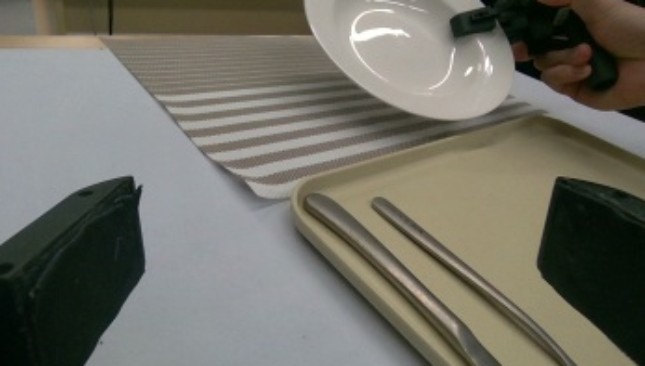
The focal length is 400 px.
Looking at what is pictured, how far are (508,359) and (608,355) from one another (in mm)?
57

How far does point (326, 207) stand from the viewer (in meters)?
0.230

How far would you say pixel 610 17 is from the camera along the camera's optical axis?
1.190ft

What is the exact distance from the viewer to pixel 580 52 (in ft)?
1.223

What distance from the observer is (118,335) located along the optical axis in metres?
0.147

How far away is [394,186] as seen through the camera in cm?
28.0

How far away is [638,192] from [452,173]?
0.188m

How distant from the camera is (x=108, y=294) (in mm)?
74

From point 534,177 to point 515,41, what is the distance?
0.156m

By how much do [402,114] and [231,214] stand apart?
240 millimetres

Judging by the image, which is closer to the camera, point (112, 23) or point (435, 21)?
point (435, 21)

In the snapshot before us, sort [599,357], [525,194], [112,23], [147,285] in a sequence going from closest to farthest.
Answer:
[147,285], [599,357], [525,194], [112,23]

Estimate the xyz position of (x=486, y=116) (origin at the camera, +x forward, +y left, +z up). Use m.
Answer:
(0.462, -0.182, 0.075)

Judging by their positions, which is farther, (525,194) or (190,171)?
(525,194)

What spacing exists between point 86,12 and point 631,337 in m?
1.620

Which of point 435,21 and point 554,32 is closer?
point 554,32

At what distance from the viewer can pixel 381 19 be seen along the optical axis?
1.362 ft

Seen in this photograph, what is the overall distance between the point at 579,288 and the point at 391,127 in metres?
0.293

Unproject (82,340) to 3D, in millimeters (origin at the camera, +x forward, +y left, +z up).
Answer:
(66, 41, -27)

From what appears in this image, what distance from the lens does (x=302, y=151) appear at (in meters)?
0.296

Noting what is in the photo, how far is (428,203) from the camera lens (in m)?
0.273

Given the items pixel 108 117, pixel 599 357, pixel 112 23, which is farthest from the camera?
pixel 112 23

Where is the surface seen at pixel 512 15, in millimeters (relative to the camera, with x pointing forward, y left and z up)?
(403, -184, 163)
